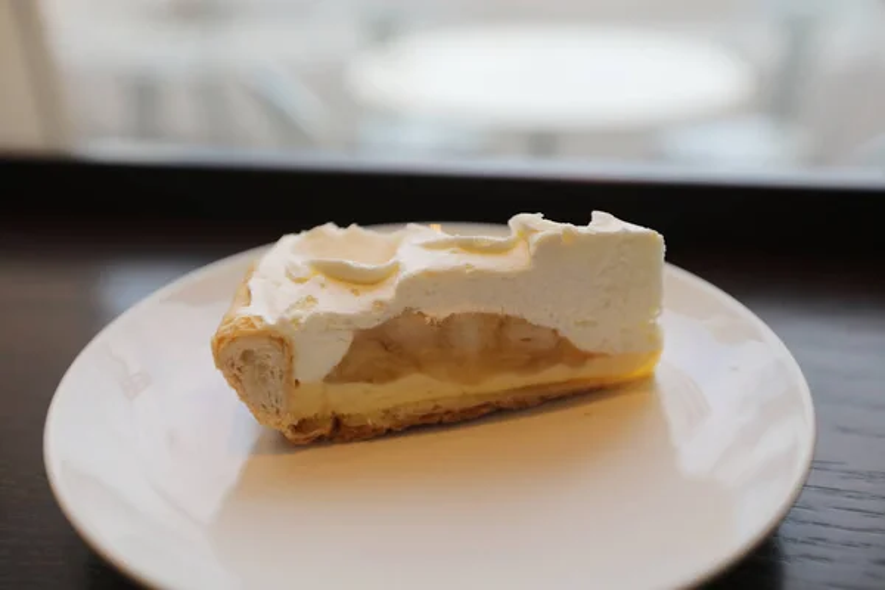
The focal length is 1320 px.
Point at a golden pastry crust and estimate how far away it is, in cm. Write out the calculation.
Position in the image: (278, 384)
Edges: (220, 370), (645, 375)
Size in pixels = sqrt((645 - 220)**2 + (375 - 370)**2) = 425 px
Real size ~ 10.7 cm
Depth = focal length * real size / size in pixels = 1320 * 10.7 / 425 = 33.2 cm
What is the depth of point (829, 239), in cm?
43.2
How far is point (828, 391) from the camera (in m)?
0.35
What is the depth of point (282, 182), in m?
0.46
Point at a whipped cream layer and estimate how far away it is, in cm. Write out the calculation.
Position in the image: (462, 280)
Edges: (250, 289), (660, 278)
Size in pixels = sqrt((660 - 250)**2 + (289 - 278)**2) = 410 px
Real size ~ 10.6 cm
Depth = focal length * real size / size in pixels = 1320 * 10.6 / 410 = 34.1 cm
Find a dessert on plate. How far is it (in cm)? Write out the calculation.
Position in the image: (438, 323)
Edges: (213, 354), (660, 292)
Size in pixels = sqrt((660 - 213)**2 + (354 - 292)**2) = 451 px
Real size ~ 11.7 cm
Depth = focal length * real size / size in pixels = 1320 * 11.7 / 451 = 34.2 cm
